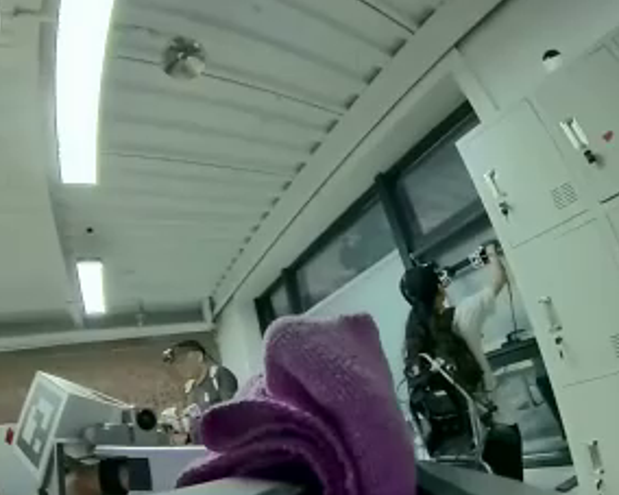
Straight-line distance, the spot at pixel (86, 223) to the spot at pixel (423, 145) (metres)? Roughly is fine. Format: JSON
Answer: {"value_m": 2.82}
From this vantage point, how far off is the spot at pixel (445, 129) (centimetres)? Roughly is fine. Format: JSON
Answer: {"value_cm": 214}
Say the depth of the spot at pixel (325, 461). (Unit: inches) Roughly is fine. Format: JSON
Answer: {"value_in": 3}
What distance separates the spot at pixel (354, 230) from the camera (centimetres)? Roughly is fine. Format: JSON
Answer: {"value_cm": 298}
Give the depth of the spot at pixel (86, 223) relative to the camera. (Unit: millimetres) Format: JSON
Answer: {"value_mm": 2705}
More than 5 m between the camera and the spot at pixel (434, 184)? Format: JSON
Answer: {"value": false}
